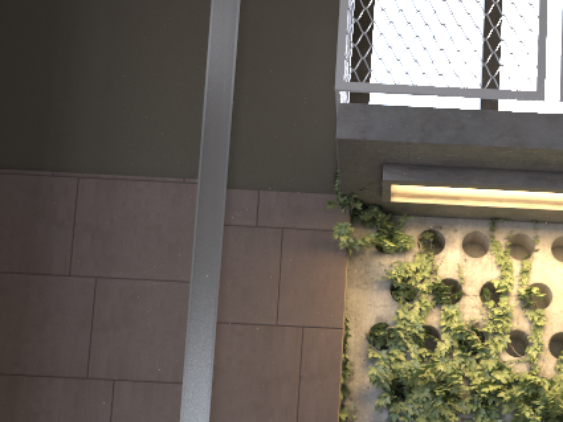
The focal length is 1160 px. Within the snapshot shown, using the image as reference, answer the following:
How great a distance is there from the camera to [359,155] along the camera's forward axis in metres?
5.28

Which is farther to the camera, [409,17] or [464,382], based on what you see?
[409,17]

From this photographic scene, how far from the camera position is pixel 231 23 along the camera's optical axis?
8.81 feet

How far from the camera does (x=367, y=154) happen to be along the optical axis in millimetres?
5253

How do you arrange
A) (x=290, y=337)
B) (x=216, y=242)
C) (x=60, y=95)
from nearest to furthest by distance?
(x=216, y=242)
(x=290, y=337)
(x=60, y=95)

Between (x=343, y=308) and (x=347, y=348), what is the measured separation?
215 millimetres

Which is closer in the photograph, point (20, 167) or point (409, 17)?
point (20, 167)

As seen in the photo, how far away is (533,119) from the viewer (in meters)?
5.07

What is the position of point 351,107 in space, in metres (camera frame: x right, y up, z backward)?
(0.31, 0.44, -5.15)

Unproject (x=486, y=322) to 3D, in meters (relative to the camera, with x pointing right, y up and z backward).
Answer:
(1.04, -0.55, -5.82)

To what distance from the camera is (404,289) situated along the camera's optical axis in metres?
5.93

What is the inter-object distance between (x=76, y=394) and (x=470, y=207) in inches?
84.2

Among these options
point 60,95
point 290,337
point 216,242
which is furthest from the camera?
point 60,95

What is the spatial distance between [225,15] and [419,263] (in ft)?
11.1

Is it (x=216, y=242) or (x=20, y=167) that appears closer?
(x=216, y=242)

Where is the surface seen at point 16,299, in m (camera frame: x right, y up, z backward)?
(-1.28, -0.44, -5.76)

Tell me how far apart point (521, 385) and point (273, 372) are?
1217 millimetres

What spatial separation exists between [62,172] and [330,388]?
5.57ft

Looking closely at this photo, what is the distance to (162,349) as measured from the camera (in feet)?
18.5

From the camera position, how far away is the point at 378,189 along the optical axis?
5.69 m

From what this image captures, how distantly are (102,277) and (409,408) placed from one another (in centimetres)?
163

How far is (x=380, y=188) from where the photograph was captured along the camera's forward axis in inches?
223

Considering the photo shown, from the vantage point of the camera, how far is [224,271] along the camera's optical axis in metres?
5.86
